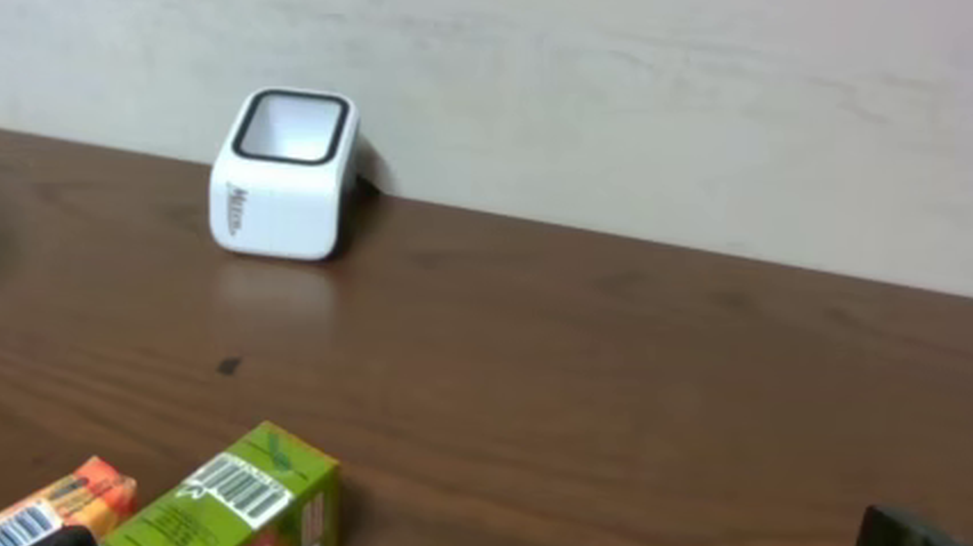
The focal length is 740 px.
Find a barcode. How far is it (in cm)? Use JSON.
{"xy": [10, 531], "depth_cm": 22.5}
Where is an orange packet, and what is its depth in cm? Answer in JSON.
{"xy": [87, 499], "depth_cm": 24.1}
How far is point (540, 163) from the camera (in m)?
0.570
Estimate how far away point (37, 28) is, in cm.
61.2
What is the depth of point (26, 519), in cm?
23.0
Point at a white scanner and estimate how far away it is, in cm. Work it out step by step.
Position in the image: (284, 158)
Opposite edges: (212, 164), (353, 181)
Apparent span = √((353 - 212)² + (181 - 164)²) = 142 px
Actual span ≈ 9.1 cm
Distance = focal length · actual span / apparent span = 740 · 9.1 / 142 = 47.4 cm
